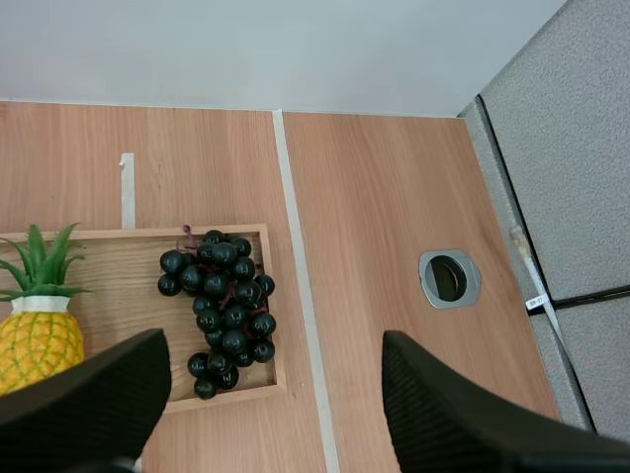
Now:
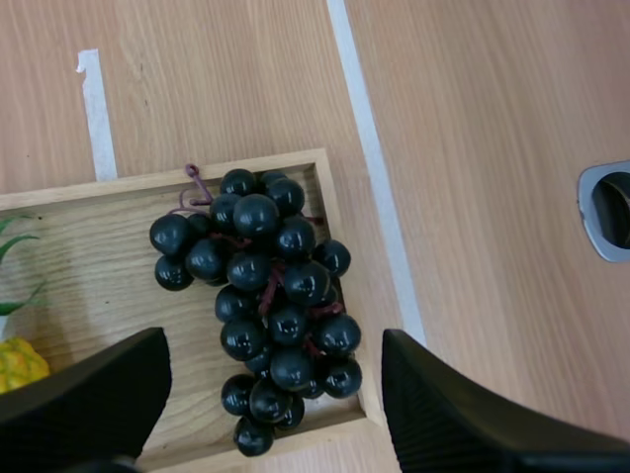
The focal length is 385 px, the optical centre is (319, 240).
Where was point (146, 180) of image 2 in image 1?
[158, 231]
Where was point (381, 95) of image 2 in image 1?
[303, 197]
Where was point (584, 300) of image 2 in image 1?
[419, 330]
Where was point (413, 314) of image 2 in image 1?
[313, 329]
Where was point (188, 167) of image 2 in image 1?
[184, 226]
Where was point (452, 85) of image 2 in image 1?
[346, 196]
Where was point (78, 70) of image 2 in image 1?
[120, 164]
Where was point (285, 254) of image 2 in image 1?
[237, 276]
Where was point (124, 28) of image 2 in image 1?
[152, 143]
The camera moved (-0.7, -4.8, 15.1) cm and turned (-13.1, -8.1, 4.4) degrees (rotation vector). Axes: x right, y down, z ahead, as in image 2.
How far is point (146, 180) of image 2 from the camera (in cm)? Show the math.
Same point in image 1: (158, 231)
Lens distortion: small
Without the rotation = (158, 231) rotated by (13.1, 8.1, -4.4) degrees = (212, 154)
Shift in x = 212 − 146 = 66 px
Pixels from centre = 212 − 319 = -107 px
Depth = (focal length × move right − pixels from centre × move ahead) / shift = (385 × (-0.7) − (-107) × 15.1) / 66 = (-269.5 − (-1615.7)) / 66 = 1346.2 / 66 = 20.4 cm
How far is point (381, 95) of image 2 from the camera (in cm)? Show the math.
Same point in image 1: (303, 197)
Lens distortion: small
Without the rotation = (303, 197) rotated by (13.1, 8.1, -4.4) degrees = (351, 103)
Shift in x = 351 − 381 = -30 px
Pixels from centre = 351 − 319 = 32 px
Depth = (focal length × move right − pixels from centre × move ahead) / shift = (385 × (-0.7) − 32 × 15.1) / (-30) = (-269.5 − 483.2) / (-30) = -752.7 / (-30) = 25.1 cm
